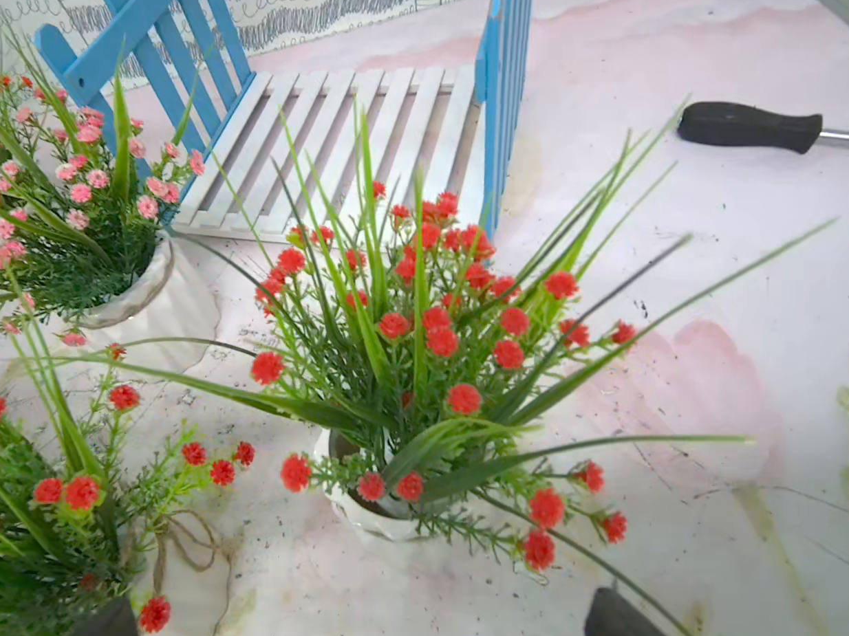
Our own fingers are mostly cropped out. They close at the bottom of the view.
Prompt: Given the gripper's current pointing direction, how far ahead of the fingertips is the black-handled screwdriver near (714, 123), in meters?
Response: 0.322

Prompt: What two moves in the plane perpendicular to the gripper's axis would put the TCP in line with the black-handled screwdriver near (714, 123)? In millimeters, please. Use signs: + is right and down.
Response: (266, -78)

